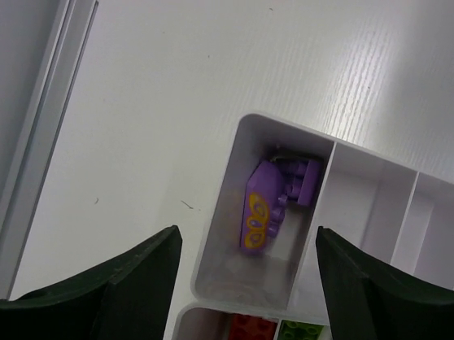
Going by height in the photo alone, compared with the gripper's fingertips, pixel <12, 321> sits lower.
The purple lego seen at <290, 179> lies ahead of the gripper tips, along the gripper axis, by 75 millimetres.
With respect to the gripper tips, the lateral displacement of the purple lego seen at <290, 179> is 28 millimetres to the right.
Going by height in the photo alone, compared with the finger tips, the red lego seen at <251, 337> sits lower.
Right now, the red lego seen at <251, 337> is 128 millimetres from the gripper tips.
